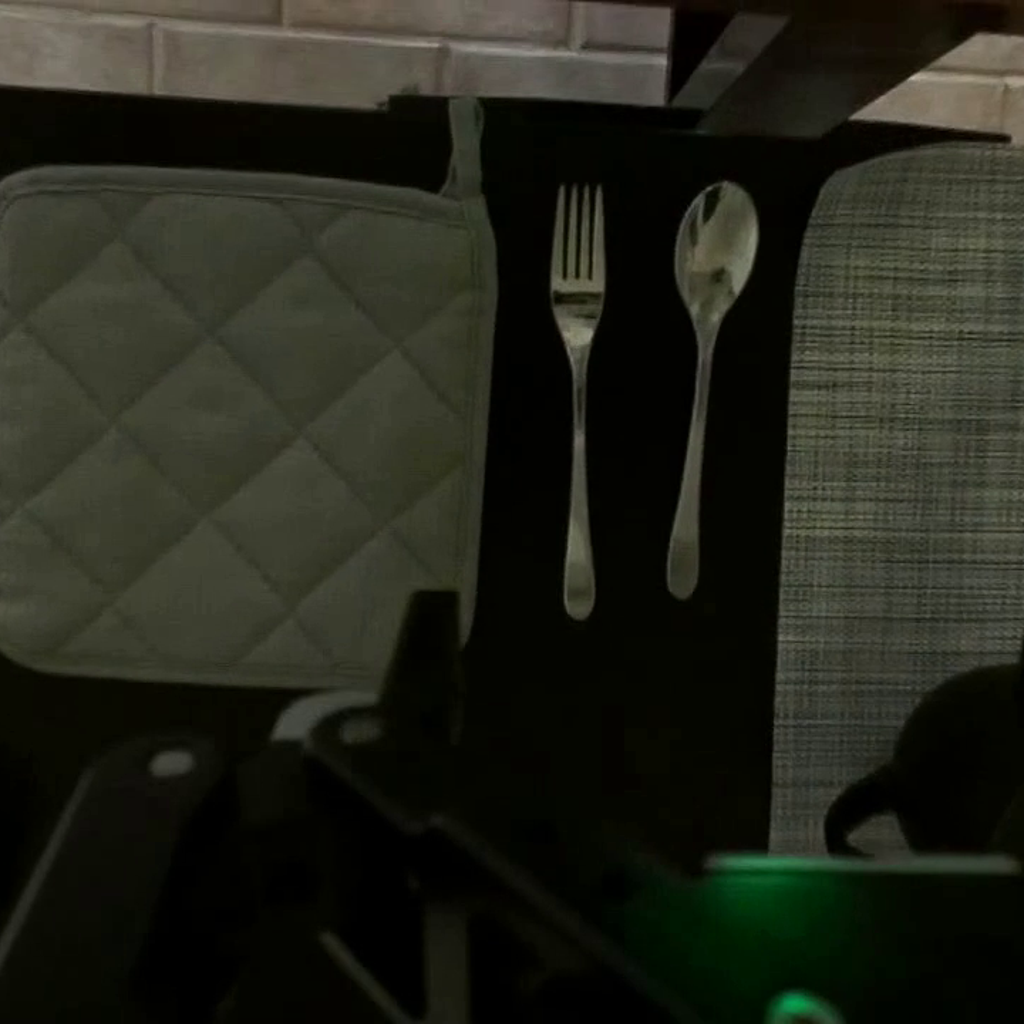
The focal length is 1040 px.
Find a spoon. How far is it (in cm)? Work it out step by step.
Position in the image: (720, 229)
Edge pixels: (668, 584), (725, 182)
Span in pixels = sqrt((725 - 668)^2 + (584 - 182)^2) = 406 px
True span ≈ 16.9 cm
Distance = focal length * true span / span in pixels = 1040 * 16.9 / 406 = 43.3 cm
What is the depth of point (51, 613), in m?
0.44
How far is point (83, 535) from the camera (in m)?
0.44
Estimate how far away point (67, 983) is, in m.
0.08
